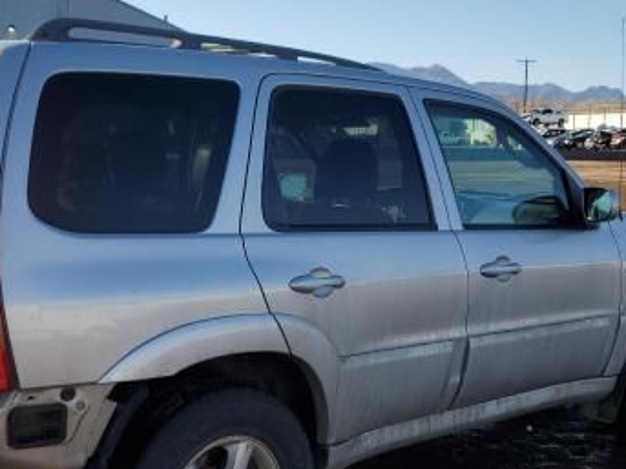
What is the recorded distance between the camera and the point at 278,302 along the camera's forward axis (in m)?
3.26

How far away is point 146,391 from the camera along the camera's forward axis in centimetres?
298

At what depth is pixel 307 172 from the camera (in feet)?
11.8

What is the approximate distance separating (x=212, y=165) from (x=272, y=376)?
806 mm

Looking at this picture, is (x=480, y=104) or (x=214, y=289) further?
(x=480, y=104)

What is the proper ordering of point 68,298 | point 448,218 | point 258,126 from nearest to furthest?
point 68,298
point 258,126
point 448,218

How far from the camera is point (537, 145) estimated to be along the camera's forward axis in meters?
4.64

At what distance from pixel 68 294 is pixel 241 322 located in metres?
0.62

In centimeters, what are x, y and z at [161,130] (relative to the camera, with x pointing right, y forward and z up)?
(-51, 319, 35)

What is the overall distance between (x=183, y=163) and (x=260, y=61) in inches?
22.8

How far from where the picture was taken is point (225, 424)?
312 cm

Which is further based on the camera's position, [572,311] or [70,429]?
[572,311]

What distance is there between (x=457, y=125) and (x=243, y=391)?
5.60ft

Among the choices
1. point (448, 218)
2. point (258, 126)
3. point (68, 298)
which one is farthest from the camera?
point (448, 218)

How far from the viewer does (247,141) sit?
3.38 metres

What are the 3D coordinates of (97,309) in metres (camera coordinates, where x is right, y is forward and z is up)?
(-0.65, 2.81, -0.22)

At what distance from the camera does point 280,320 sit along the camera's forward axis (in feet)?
10.7

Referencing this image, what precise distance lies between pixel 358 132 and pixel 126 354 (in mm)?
1478

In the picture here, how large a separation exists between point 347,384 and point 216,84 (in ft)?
3.93

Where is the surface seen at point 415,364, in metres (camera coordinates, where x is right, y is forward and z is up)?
(0.41, 3.80, -0.52)

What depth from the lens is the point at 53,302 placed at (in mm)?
2733

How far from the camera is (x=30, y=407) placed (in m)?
2.72

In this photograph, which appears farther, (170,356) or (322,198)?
(322,198)
